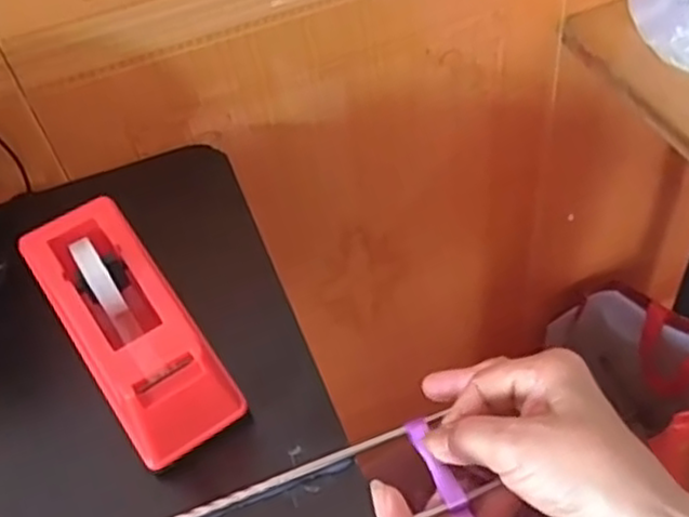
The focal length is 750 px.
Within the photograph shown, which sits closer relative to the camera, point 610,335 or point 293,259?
point 293,259

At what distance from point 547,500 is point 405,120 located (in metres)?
0.45

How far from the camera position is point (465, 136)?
2.440 feet

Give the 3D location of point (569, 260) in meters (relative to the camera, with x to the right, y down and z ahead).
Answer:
(0.294, 0.002, 0.968)

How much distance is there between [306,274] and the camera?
30.68 inches

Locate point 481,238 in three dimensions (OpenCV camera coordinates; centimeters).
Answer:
(16.0, -2.3, 86.9)

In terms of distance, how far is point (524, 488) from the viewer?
318 mm

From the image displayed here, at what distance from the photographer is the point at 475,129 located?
2.436ft

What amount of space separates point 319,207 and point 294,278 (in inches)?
3.34

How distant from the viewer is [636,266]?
1.00m

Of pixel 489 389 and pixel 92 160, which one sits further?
pixel 92 160

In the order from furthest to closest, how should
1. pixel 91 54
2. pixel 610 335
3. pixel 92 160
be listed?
1. pixel 610 335
2. pixel 92 160
3. pixel 91 54

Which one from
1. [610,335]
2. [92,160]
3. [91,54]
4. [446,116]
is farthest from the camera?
[610,335]

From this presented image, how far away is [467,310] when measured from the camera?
933mm

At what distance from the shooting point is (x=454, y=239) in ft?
2.79

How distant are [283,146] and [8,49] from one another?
9.13 inches

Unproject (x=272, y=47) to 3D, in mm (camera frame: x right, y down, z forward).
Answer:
(-57, -166, 592)

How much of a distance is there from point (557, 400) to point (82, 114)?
0.41 meters

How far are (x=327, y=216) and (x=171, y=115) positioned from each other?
0.20 meters

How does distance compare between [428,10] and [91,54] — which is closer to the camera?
[91,54]

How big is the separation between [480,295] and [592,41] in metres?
0.37

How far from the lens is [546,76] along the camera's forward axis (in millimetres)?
726

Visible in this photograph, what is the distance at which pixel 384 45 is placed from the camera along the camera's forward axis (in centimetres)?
63.5
